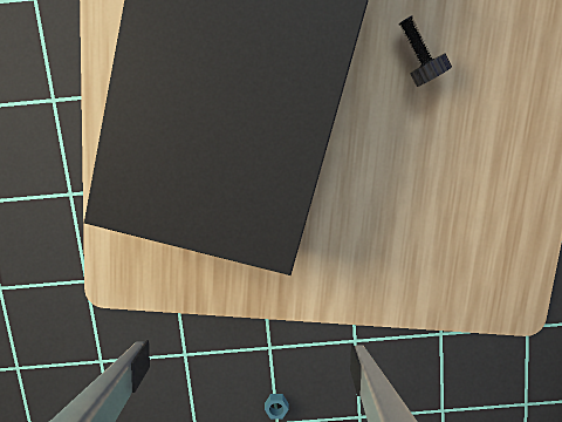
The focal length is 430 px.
The camera depth at the box at pixel (221, 123) is 0.192 m.
The estimated depth of the bolt at pixel (424, 58) from the camera is 0.220 m.
The distance from the camera to the spot at (22, 186) is 0.246 m.
In camera coordinates, the nut at pixel (276, 412) has a depth of 0.269 m.
From where the picture was taken, the spot at (546, 211) is about 0.246 m away.
The difference in camera distance, the spot at (487, 148) minus the spot at (223, 29), is 0.055 m.
The direct distance between the spot at (546, 211) and the nut at pixel (276, 412) works out to 0.200 m.
The segment joining the bolt at pixel (424, 58) and the box at pixel (221, 123) has a length of 0.110 m.
